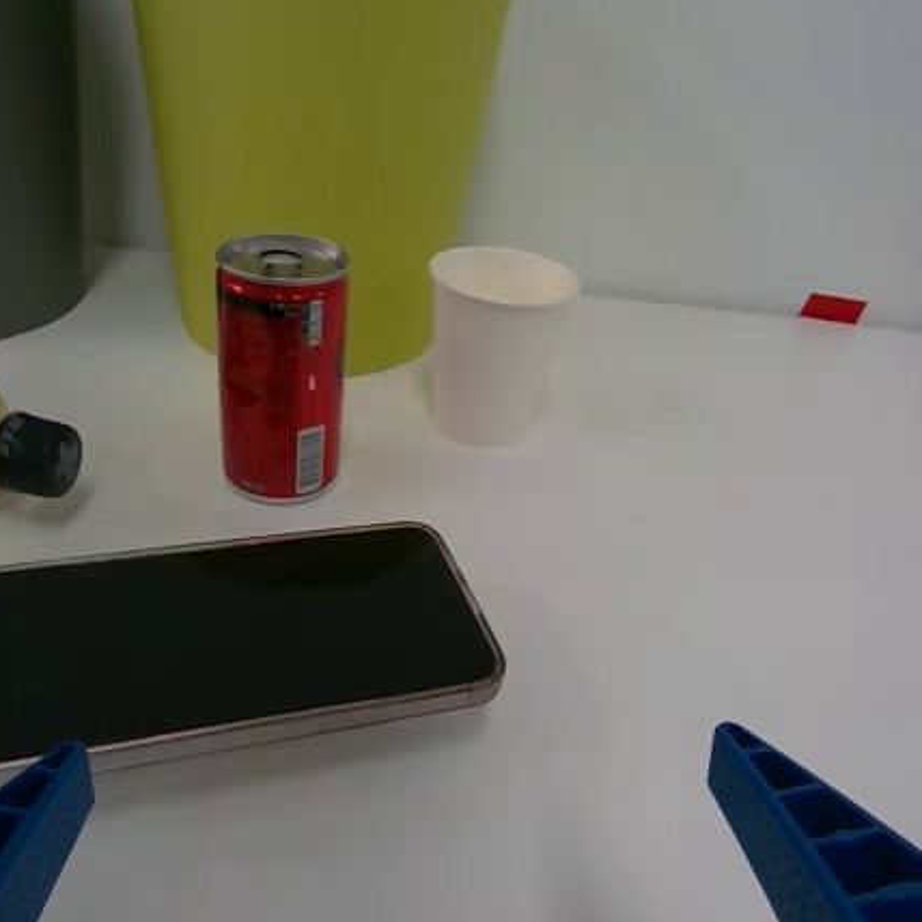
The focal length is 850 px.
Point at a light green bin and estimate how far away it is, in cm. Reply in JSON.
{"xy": [356, 67], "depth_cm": 37.2}
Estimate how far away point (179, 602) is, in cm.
27.0
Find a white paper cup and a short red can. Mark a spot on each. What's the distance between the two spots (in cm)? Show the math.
White paper cup: pixel (492, 326), depth ≈ 38.2 cm
Short red can: pixel (281, 317), depth ≈ 32.0 cm
Gap across the image ≈ 8.7 cm
Depth gap = 38.2 − 32.0 = 6.2 cm
Straight-line distance = √(gap across the image² + depth gap²) = √(8.7² + 6.2²) = 10.7 cm
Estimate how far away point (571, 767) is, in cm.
27.5
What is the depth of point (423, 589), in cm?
28.4
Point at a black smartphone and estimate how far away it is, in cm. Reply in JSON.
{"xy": [147, 655], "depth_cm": 25.1}
